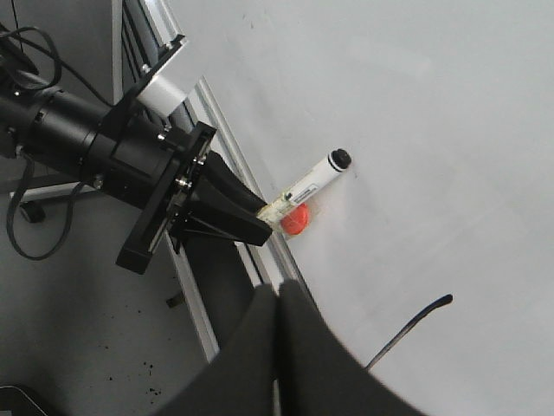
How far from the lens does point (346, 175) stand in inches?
11.41

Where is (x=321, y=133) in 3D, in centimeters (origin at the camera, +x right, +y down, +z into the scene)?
(3.0, -4.8, 30.6)

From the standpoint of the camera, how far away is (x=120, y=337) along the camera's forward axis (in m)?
1.104

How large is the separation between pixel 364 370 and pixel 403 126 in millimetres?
185

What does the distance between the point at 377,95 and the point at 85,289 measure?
112.3cm

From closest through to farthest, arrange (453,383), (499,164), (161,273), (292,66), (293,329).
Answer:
(293,329), (499,164), (453,383), (292,66), (161,273)

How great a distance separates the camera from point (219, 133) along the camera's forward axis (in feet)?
1.637

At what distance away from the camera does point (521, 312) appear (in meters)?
0.194

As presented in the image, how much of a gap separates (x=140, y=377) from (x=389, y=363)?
36.79 inches

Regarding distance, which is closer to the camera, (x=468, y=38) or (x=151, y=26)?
(x=468, y=38)

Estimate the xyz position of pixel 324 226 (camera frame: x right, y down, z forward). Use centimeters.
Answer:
(3.4, 2.1, 32.5)

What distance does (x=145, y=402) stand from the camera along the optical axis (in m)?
1.023

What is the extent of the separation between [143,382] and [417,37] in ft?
3.505

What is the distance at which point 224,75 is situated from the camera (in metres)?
0.445

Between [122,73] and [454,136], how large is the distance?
87.0 cm

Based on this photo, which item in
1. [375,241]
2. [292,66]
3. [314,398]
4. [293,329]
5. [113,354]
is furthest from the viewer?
[113,354]

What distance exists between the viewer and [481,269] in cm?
20.8

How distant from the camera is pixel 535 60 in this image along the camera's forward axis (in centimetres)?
16.8

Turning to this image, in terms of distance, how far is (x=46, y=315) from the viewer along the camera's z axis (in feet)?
3.558

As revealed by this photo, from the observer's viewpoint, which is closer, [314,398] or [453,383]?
[314,398]

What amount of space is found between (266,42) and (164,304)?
988mm

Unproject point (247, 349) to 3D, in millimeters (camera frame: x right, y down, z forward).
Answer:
(-6, 28, 78)

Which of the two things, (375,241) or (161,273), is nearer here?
(375,241)
